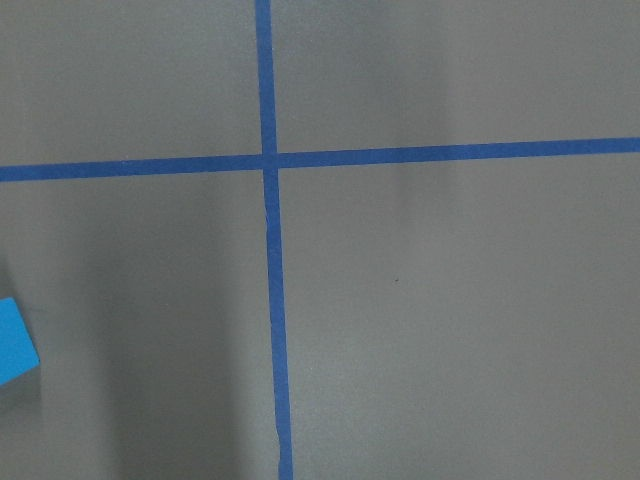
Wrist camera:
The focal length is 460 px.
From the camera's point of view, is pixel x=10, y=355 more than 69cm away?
no

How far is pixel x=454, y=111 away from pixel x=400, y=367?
18.1cm

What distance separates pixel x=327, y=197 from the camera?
31.6cm

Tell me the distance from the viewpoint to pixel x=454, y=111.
31.6cm

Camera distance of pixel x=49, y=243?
31.0cm

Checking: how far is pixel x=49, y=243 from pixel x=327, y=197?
19.0cm

